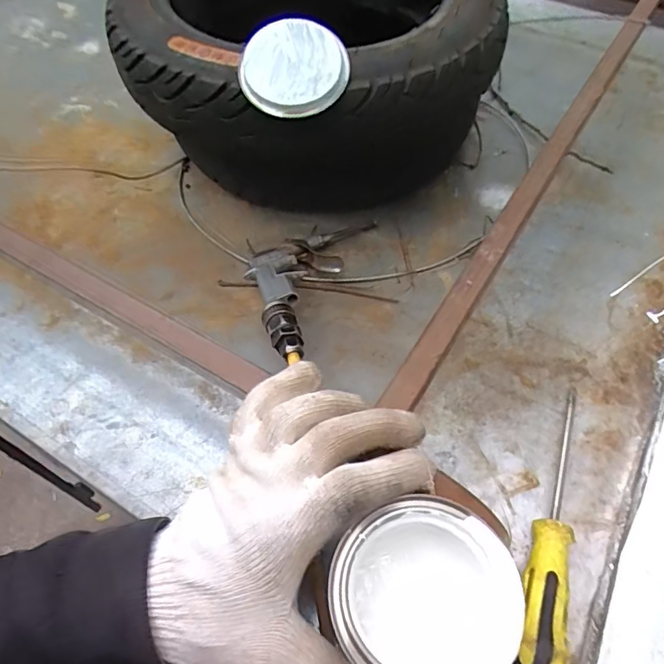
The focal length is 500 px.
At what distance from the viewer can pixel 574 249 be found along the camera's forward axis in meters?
0.485

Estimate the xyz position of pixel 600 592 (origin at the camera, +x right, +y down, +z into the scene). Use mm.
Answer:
(171, 166, 307)

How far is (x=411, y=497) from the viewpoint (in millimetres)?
258

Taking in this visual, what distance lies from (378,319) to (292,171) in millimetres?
154

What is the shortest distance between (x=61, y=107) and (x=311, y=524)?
0.620 metres

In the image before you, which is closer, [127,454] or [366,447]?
[366,447]

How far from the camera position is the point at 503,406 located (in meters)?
0.392

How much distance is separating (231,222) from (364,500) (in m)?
0.347

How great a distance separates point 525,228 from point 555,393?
0.188m

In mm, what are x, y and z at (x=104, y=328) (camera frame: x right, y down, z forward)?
(-194, -2, 435)

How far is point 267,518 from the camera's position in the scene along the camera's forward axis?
0.247 m

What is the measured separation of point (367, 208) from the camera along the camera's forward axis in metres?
0.530

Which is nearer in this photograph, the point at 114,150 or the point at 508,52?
the point at 114,150

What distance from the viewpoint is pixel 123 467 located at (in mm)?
365

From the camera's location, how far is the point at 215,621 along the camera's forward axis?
0.236m

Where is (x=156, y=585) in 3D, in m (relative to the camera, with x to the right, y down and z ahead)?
(-0.088, 0.128, 0.248)

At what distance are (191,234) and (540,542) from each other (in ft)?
1.337

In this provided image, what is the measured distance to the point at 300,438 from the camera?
0.894ft

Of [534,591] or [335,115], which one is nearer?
[534,591]

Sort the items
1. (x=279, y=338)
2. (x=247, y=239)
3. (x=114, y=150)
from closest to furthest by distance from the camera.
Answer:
(x=279, y=338)
(x=247, y=239)
(x=114, y=150)

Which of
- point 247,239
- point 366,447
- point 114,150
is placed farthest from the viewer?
point 114,150

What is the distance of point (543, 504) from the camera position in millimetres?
343

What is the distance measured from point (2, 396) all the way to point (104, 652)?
0.239m
